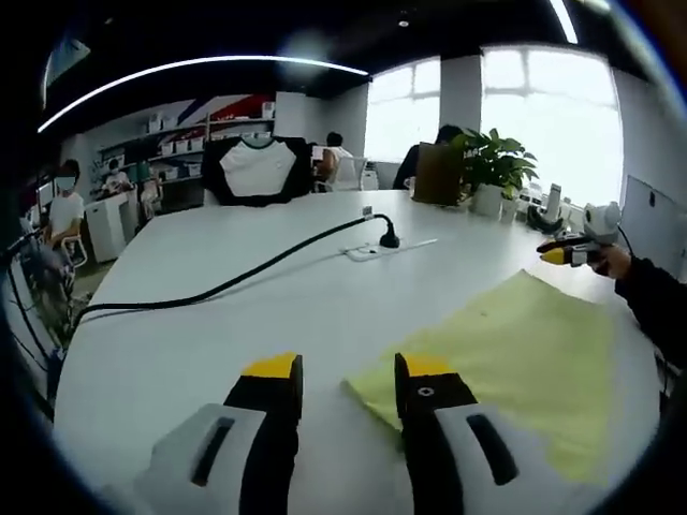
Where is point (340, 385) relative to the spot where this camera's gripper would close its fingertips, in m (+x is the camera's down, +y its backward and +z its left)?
(0.047, -0.023, 0.005)

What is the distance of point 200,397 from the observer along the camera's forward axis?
0.114m

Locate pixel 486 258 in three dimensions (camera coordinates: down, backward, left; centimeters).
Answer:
(0.7, -38.6, -26.5)

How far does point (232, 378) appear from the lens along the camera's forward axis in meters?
0.138

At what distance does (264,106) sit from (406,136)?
306.2cm

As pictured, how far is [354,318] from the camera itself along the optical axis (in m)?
0.223

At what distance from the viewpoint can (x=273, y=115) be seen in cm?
396.2

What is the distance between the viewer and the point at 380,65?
293.0cm

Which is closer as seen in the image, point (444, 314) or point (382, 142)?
point (444, 314)

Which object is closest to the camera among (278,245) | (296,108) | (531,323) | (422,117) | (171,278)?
(531,323)

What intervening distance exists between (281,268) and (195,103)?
17.873 feet

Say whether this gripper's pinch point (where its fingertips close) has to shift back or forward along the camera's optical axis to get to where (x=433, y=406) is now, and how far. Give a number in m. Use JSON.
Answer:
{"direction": "back", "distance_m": 0.062}

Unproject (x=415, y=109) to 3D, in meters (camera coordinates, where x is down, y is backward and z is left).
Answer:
(-2.218, -2.846, -0.986)

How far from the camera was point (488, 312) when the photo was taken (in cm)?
22.5

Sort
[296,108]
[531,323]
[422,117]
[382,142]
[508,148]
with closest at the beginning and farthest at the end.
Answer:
[531,323], [508,148], [422,117], [382,142], [296,108]

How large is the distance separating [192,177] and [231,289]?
185.20 inches

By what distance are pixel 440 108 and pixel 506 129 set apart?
0.984m

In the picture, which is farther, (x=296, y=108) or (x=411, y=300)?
(x=296, y=108)

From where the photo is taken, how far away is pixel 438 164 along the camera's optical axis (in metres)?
0.828

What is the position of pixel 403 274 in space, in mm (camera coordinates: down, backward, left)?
(28, -315, -73)

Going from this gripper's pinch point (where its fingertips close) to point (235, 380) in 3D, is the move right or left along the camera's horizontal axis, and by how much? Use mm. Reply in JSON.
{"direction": "left", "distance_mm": 87}

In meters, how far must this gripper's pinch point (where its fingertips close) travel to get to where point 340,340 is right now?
0.074

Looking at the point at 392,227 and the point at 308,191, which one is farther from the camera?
the point at 308,191

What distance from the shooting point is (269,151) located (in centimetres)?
84.1

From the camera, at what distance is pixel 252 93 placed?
3729 mm

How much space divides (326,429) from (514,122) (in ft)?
9.376

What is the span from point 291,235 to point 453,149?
0.764 metres
